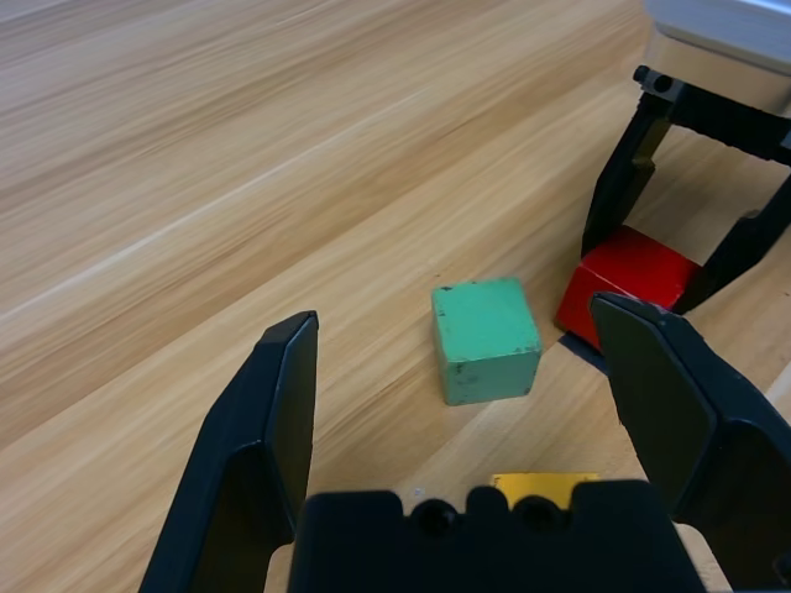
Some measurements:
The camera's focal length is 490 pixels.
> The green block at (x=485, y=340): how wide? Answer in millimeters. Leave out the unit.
42
